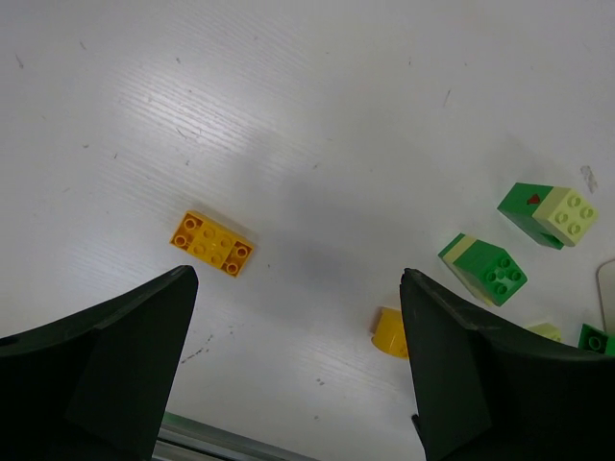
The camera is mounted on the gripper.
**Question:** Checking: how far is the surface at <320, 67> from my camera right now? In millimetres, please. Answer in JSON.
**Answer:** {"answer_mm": 317}

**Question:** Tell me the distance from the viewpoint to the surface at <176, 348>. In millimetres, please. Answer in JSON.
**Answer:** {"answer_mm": 131}

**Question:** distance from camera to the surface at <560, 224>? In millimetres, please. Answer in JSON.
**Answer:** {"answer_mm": 304}

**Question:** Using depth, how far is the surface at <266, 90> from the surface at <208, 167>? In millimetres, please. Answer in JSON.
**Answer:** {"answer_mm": 81}

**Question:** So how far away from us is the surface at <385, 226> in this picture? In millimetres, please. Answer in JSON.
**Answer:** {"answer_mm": 353}

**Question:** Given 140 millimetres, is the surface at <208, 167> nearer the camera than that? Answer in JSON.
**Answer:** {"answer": false}

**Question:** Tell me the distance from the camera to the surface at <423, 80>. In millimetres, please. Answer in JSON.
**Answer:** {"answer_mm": 331}

